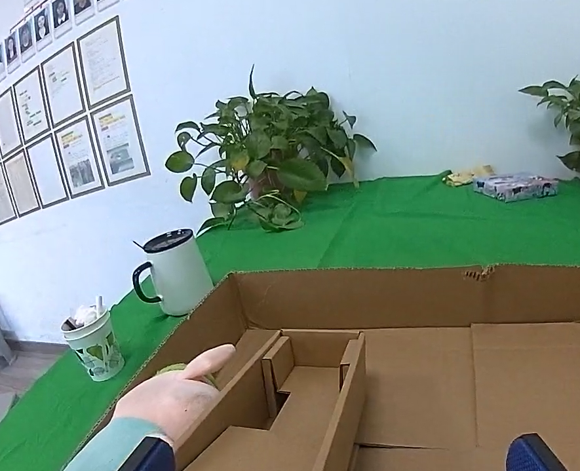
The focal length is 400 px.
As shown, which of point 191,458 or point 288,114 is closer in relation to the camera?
point 191,458

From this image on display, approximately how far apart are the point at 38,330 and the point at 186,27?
1819 millimetres

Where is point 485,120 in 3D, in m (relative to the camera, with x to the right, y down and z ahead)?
(0.484, -0.321, 0.933)

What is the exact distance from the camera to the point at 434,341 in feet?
1.200

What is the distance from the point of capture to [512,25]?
813mm

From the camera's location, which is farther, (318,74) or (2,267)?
(2,267)

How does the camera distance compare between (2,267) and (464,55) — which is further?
(2,267)

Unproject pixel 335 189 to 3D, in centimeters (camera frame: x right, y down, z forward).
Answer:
(11.8, -12.2, 106.0)

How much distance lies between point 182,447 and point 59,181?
1.629 meters

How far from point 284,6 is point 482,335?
1012 millimetres

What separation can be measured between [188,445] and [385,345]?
0.227 meters

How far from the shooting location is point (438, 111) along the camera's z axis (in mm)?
972

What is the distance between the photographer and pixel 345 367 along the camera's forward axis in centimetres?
27.4

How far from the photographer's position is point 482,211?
2.366ft

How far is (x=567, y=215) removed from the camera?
2.120 feet

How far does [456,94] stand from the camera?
93.9 centimetres

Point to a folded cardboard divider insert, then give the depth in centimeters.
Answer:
(272, 456), 20.8 centimeters

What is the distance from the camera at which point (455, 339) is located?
362mm
